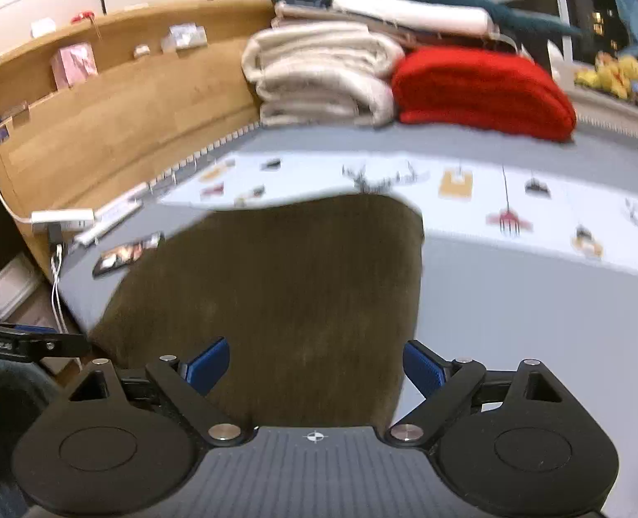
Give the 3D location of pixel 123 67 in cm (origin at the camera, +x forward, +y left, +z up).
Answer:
(64.6, 57.5, 57.6)

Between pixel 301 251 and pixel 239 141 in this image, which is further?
pixel 239 141

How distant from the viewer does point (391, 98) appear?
86.7 centimetres

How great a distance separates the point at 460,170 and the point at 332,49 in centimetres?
65.3

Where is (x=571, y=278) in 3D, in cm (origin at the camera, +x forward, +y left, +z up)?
(29.3, -32.0, -2.1)

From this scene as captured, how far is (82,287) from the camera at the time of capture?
0.463 m

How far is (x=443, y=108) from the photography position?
814mm

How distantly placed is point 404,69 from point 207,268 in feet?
2.754

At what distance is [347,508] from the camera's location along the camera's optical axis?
3.6 centimetres

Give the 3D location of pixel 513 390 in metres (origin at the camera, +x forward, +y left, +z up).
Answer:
(0.066, -0.053, -0.035)

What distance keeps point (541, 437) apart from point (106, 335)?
34.3 cm

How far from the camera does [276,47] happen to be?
954 millimetres

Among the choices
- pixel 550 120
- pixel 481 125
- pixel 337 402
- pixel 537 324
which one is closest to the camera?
pixel 337 402

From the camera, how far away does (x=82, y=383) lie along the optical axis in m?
0.065

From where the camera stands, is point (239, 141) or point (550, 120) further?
point (239, 141)

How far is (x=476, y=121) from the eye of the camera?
783mm

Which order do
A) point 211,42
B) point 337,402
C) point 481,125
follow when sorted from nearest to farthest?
point 337,402, point 481,125, point 211,42

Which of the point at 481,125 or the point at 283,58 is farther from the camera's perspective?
the point at 283,58

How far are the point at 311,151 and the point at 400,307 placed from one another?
2.104 feet

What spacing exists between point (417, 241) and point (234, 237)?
0.660ft

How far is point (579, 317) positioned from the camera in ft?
0.810

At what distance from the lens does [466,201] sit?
474 mm

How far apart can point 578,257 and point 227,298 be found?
0.455 metres
